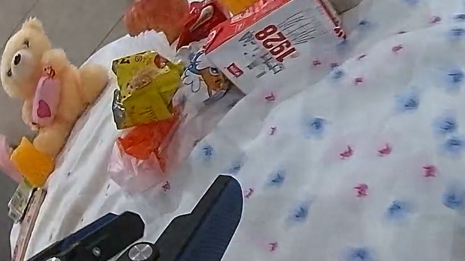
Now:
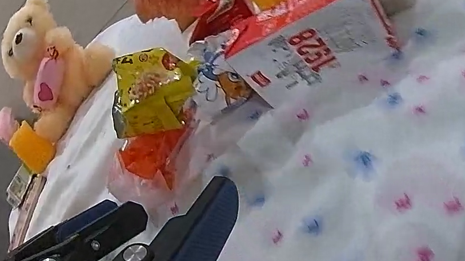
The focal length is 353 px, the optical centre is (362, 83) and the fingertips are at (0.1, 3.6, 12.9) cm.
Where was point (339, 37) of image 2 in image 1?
[295, 31]
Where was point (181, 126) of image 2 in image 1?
[171, 117]
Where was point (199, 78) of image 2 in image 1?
[185, 73]
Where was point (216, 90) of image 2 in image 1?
[200, 82]
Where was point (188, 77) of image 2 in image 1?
[176, 72]
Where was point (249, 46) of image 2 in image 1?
[225, 42]
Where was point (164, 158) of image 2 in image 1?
[157, 145]
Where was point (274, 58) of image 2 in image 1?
[245, 51]
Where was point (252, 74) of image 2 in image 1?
[228, 66]
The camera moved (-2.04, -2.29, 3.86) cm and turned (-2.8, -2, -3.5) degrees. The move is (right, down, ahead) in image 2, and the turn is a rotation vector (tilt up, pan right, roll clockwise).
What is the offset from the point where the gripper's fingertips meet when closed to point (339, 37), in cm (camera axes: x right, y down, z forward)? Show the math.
Same point in image 1: (295, 31)
Lens distortion: small
Corrected for the turn = (295, 31) rotated by (2.8, 2, 3.5) degrees = (311, 10)
Disparity in x = 311 − 339 = -28 px
Pixels from centre = 311 − 362 = -51 px
Depth = (focal length × move right − pixels from centre × move ahead) / disparity = (353 × (-2.04) − (-51) × 3.86) / (-28) = (-720.12 − (-196.86)) / (-28) = -523.26 / (-28) = 18.7 cm
Right of the camera = (x − centre x) × depth / focal length = (339 − 362) × 18.7 / 353 = -1.2 cm
Down from the camera = (y − centre y) × depth / focal length = (37 − 83) × 18.7 / 353 = -2.4 cm
Offset = (right, down, depth) − fingertips = (-1.2, -2.4, 18.7) − (0.1, 3.6, 12.9) = (-1.3, -6.0, 5.8) cm
Between the fingers? no
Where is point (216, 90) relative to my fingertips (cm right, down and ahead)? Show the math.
Same point in image 1: (200, 82)
Lens distortion: significant, but it mostly cancels in the depth
Corrected for the turn = (200, 82) rotated by (2.8, 2, 3.5) degrees = (215, 55)
Disparity in y = 55 − 90 = -35 px
Pixels from centre = 55 − 83 = -28 px
Depth = (focal length × move down − pixels from centre × move ahead) / disparity = (353 × (-2.29) − (-28) × 3.86) / (-35) = (-808.37 − (-108.08)) / (-35) = -700.29 / (-35) = 20.0 cm
Right of the camera ≈ -8.8 cm
Down from the camera ≈ 0.4 cm
Offset = (right, down, depth) − fingertips = (-8.8, 0.4, 20.0) − (0.1, 3.6, 12.9) = (-8.9, -3.2, 7.1) cm
Between the fingers? no
